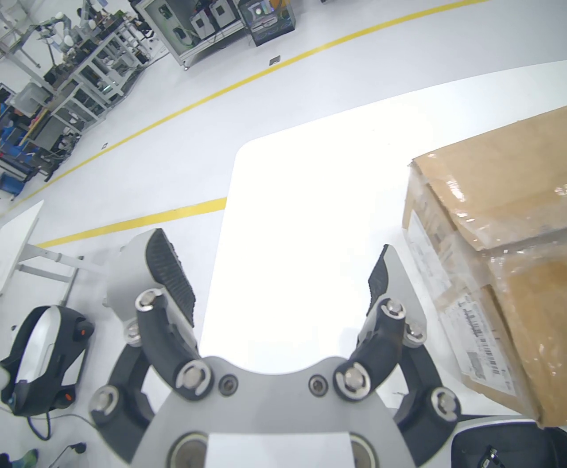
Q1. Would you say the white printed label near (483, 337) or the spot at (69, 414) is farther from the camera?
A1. the spot at (69, 414)

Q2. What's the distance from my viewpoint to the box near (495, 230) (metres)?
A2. 0.163 metres

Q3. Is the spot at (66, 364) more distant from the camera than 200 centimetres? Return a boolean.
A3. false

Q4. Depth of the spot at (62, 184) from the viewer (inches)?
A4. 118.0 inches

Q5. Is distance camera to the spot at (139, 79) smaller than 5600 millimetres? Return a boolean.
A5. true

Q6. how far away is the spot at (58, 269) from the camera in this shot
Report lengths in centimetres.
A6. 191.9 centimetres

